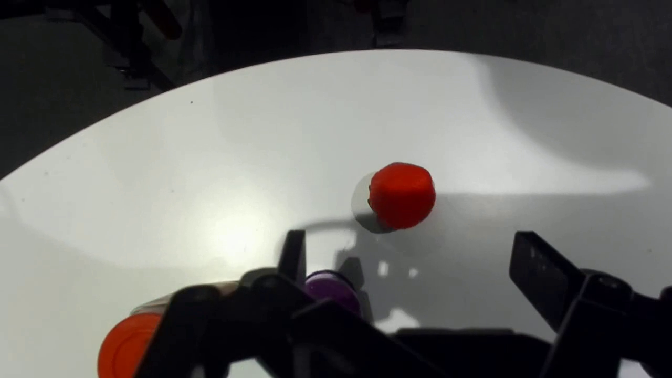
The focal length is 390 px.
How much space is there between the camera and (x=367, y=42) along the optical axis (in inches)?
43.43

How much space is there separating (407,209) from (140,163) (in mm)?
201

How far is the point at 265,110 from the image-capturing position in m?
0.296

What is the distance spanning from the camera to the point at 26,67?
3.756ft

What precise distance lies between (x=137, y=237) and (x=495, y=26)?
1135 millimetres

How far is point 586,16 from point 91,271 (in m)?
1.343

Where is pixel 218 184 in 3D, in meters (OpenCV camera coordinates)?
(-0.090, -0.005, 0.290)

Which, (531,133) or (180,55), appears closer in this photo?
(531,133)

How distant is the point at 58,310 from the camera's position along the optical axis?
0.914 ft

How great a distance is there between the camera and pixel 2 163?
44.14 inches

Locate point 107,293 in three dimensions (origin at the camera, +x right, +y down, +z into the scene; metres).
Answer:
(-0.167, 0.074, 0.281)

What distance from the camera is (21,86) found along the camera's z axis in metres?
1.140

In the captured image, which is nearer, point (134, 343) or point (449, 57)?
point (134, 343)

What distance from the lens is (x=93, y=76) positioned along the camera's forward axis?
1144mm

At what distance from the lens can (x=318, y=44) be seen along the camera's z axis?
1.102 metres

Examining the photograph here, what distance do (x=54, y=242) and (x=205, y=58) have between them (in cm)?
93.2

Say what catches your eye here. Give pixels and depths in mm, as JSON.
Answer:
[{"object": "purple cup", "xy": [331, 289], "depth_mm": 226}]

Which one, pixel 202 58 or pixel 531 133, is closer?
pixel 531 133
